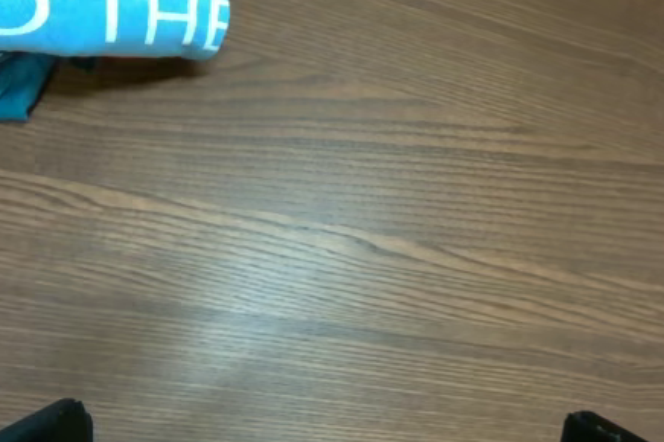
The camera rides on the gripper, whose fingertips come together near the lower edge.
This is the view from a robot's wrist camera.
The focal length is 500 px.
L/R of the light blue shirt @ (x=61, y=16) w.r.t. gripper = Left.
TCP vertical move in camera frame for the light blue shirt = Up.
